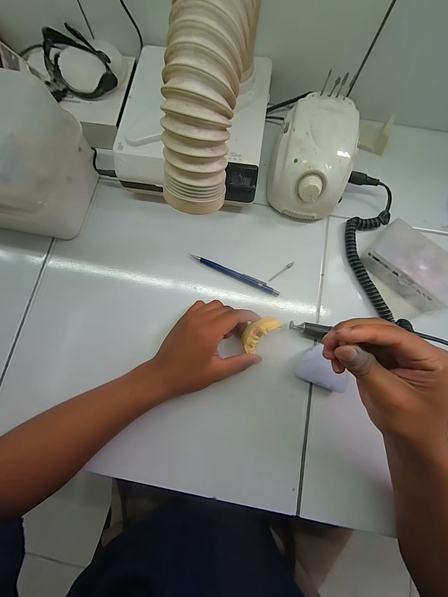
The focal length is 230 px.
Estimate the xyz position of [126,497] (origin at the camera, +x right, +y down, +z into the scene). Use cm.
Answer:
(-18.1, 36.8, 41.8)

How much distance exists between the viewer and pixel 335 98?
29.2 cm

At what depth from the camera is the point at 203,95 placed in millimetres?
159

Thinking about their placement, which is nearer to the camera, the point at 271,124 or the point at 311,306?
the point at 311,306

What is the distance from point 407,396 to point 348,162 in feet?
0.890

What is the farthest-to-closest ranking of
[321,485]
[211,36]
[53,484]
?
[321,485] > [53,484] > [211,36]

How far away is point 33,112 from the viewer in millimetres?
254

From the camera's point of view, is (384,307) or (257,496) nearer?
(257,496)

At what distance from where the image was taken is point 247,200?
1.037ft

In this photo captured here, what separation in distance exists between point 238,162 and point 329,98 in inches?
5.75

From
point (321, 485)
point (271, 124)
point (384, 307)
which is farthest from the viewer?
point (271, 124)

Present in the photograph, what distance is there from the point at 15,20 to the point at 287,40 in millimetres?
404

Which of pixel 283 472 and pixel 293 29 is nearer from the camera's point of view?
pixel 283 472

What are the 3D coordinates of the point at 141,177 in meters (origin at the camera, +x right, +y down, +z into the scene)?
(-0.114, -0.167, 0.312)

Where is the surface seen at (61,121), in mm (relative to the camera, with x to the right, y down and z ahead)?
(-199, -217, 277)

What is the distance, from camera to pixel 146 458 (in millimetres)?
277

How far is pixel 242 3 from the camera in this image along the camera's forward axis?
0.155m

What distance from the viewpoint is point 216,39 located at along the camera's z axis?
0.492 feet

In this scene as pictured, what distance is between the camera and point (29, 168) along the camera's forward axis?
0.818 feet

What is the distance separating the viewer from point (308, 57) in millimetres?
344

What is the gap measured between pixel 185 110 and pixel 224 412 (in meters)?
0.314

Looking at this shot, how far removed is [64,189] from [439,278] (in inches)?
19.38

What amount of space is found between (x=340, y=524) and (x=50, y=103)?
0.598 meters
